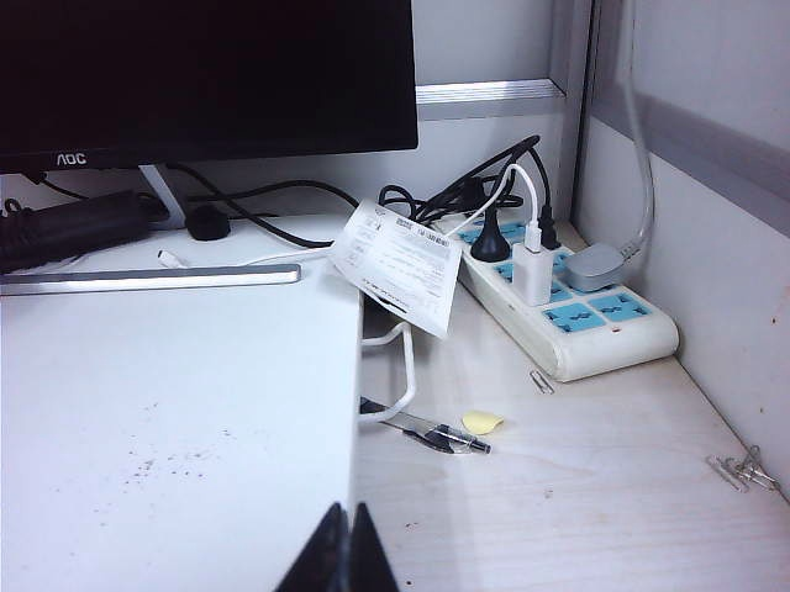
Distance from the claw tips to the power strip at (585, 333) is estimated at 32.3 cm.
